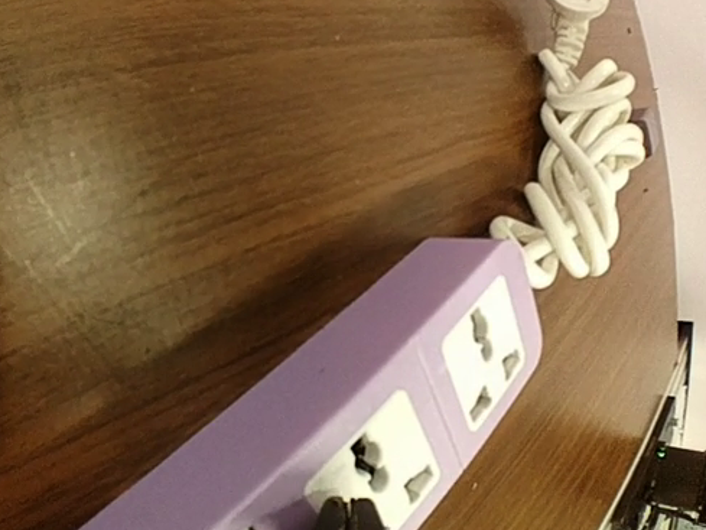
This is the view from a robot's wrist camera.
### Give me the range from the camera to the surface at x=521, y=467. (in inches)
8.6 inches

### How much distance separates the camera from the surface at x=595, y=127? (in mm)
194 millimeters

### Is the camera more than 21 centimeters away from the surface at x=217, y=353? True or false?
false

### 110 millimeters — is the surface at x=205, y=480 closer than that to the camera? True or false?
true

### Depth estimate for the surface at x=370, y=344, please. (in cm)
11.5 centimeters

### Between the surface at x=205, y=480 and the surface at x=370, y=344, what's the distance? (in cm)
4.9 centimeters

